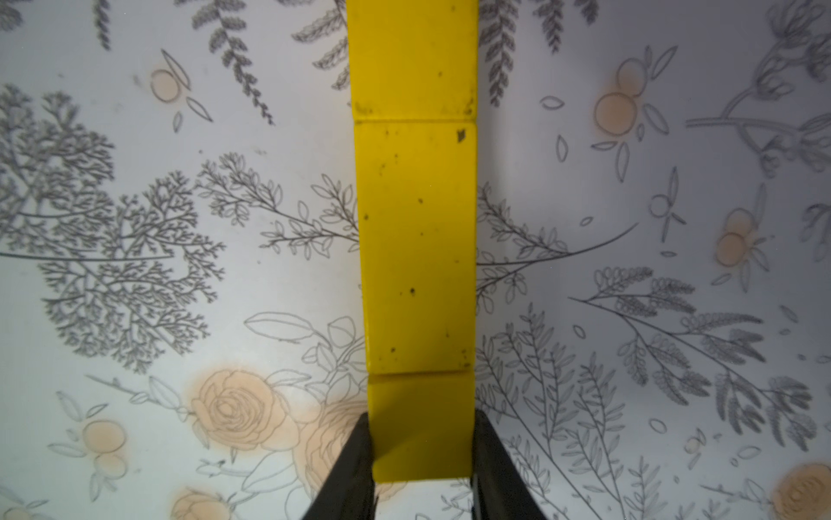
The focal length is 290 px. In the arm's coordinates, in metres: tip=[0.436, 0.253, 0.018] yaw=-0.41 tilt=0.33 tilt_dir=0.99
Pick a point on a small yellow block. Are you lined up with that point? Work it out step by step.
Small yellow block: pixel (420, 405)
Going straight down, the gripper lands at: (421, 428)
Offset right in the picture ≈ -0.001 m
Offset up in the picture ≈ 0.016 m
Picture right, in the arm's axes = (cos(yaw), sin(yaw)) = (cos(-0.41), sin(-0.41)) = (0.917, -0.399)
Picture up, in the arm's axes = (-sin(yaw), cos(yaw)) = (0.399, 0.917)
Move = offset right × picture right + offset up × picture up = -0.001 × (0.917, -0.399) + 0.016 × (0.399, 0.917) = (0.005, 0.015) m
Target = tip + move = (0.436, 0.253) + (0.005, 0.015) = (0.441, 0.268) m
Length of the move = √(0.005² + 0.015²) = 0.016 m
Lined up (within 0.02 m)? 0.016 < 0.02, so yes
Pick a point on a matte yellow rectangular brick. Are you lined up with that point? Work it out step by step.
Matte yellow rectangular brick: pixel (411, 40)
Going straight down, the gripper lands at: (421, 428)
Offset right in the picture ≈ -0.004 m
Offset up in the picture ≈ 0.101 m
Picture right, in the arm's axes = (cos(yaw), sin(yaw)) = (cos(-0.41), sin(-0.41)) = (0.917, -0.399)
Picture up, in the arm's axes = (-sin(yaw), cos(yaw)) = (0.399, 0.917)
Move = offset right × picture right + offset up × picture up = -0.004 × (0.917, -0.399) + 0.101 × (0.399, 0.917) = (0.037, 0.094) m
Target = tip + move = (0.436, 0.253) + (0.037, 0.094) = (0.473, 0.347) m
Length of the move = √(0.037² + 0.094²) = 0.101 m
Lined up (within 0.02 m)? 0.101 ≥ 0.02, so no
